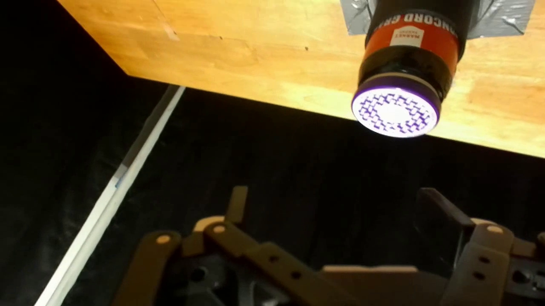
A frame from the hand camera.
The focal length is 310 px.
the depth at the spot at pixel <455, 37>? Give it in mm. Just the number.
239
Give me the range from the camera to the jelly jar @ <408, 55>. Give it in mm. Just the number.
225
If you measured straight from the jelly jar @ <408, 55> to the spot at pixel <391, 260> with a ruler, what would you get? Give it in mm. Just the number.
540
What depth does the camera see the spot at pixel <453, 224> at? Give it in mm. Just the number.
127
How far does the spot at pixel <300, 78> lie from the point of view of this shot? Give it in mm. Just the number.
473
